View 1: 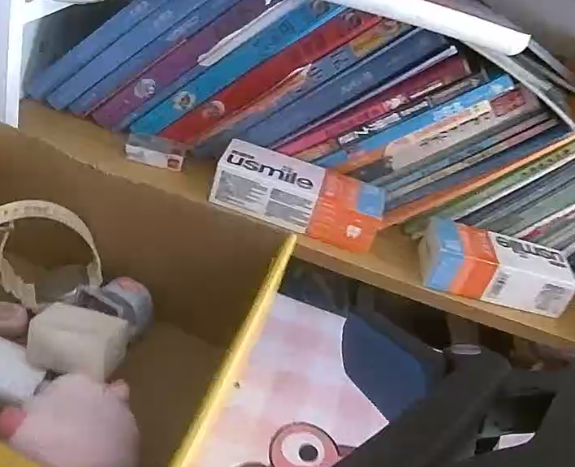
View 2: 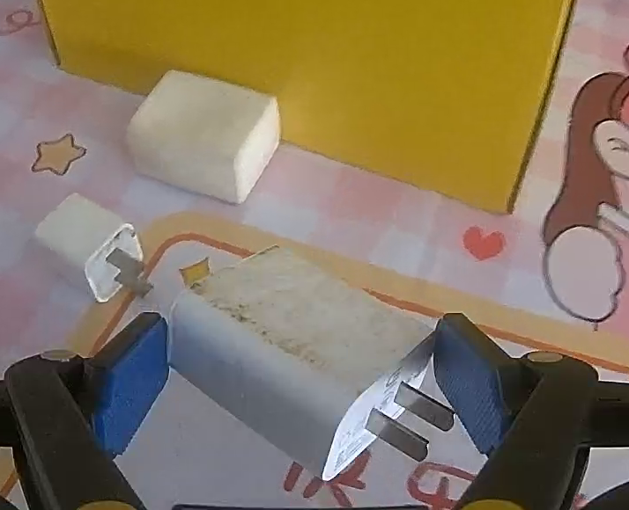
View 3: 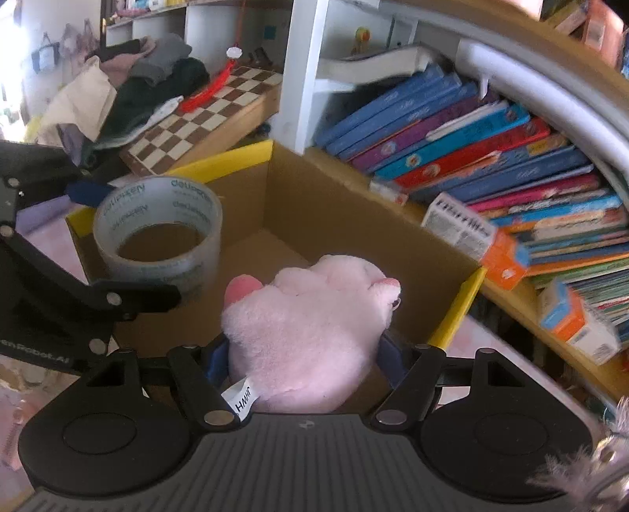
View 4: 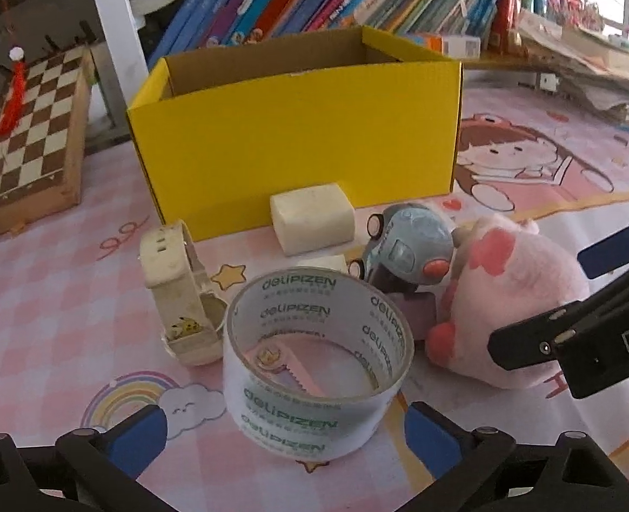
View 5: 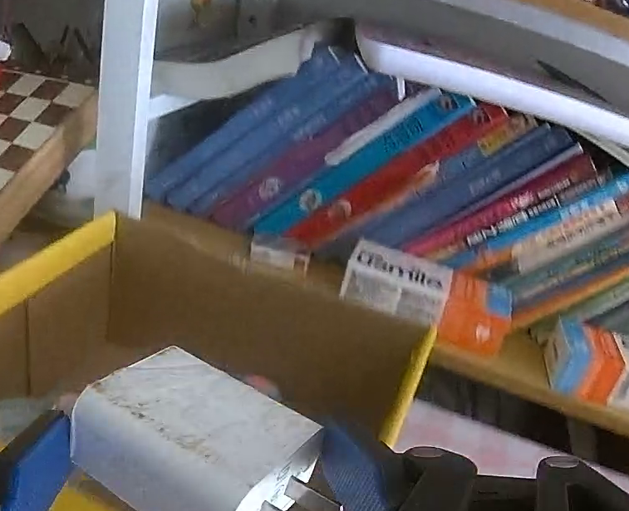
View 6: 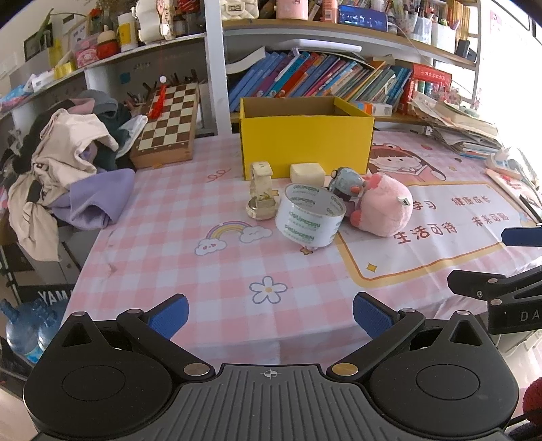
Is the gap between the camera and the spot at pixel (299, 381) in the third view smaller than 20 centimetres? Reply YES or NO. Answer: YES
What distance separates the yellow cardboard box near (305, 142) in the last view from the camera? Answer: The depth is 41.4 centimetres.
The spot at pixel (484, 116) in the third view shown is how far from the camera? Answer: It's about 26.6 centimetres away.
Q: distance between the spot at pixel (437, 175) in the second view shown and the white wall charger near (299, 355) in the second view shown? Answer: Best guess: 15.1 centimetres.
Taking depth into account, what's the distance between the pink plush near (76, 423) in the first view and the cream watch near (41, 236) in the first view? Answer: They're about 18.9 centimetres apart.
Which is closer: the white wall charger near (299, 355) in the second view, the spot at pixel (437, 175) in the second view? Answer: The white wall charger near (299, 355) in the second view is nearer the lens.
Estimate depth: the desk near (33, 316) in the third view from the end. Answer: About 26.1 centimetres from the camera.
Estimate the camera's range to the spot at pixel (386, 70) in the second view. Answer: That's 22.8 centimetres.
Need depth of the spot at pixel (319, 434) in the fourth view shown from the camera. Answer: The spot at pixel (319, 434) in the fourth view shown sits about 14.7 centimetres away.
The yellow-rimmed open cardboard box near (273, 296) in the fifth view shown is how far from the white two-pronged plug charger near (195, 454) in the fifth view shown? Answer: My estimate is 28.3 centimetres.
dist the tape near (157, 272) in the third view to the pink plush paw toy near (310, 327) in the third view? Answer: Best guess: 8.6 centimetres.
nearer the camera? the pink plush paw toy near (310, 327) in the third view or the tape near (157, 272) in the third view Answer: The pink plush paw toy is nearer the lens.
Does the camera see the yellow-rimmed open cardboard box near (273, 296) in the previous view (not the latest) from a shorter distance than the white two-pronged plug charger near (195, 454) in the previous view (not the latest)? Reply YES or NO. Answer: NO
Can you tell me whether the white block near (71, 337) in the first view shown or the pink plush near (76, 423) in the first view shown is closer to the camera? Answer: Pretty sure it's the pink plush.
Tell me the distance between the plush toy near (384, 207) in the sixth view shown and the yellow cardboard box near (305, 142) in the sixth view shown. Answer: Just about 19.1 centimetres.
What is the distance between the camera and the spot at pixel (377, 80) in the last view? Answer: 67.8 centimetres or so.
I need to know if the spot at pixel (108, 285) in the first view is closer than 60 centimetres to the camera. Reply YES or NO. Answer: YES
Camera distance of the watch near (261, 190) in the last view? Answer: That's 31.8 centimetres.
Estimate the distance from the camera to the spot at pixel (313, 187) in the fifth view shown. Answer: I'd estimate 55.6 centimetres.
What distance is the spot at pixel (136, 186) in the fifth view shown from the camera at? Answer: 51.8 centimetres, roughly.
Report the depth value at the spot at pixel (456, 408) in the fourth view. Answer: The camera is 18.7 centimetres from the spot at pixel (456, 408) in the fourth view.
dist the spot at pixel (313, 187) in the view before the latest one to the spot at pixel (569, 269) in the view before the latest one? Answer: It's about 24.1 centimetres.
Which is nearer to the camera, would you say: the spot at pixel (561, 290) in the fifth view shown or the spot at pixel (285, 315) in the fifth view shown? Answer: The spot at pixel (285, 315) in the fifth view shown, by the look of it.
